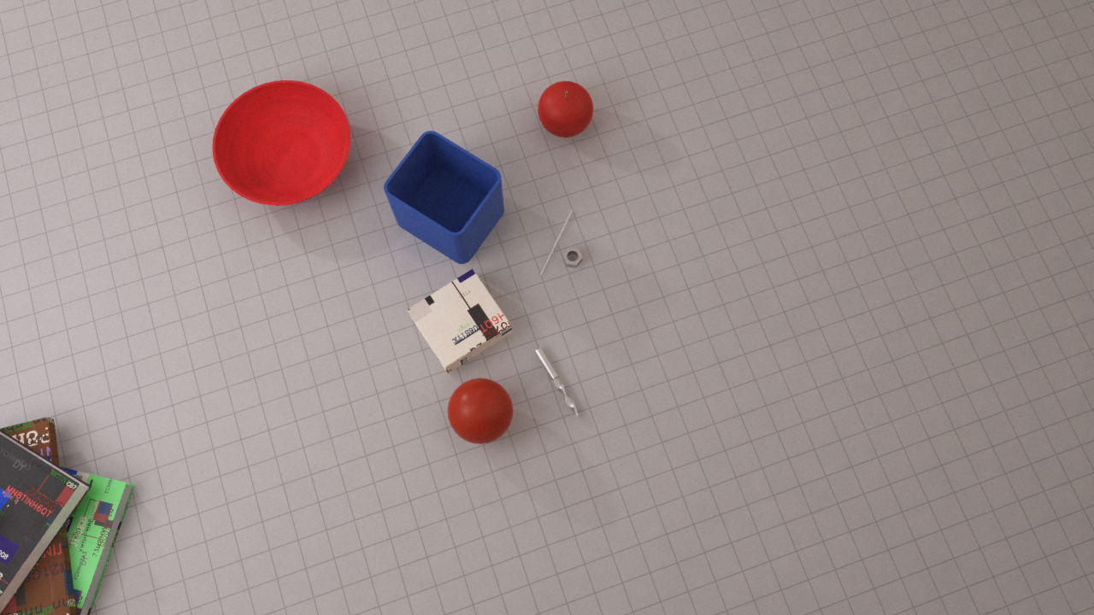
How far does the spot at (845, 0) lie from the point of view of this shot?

~113.1cm.

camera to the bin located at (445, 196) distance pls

~105.2cm.

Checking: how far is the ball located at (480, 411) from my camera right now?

~92.1cm.

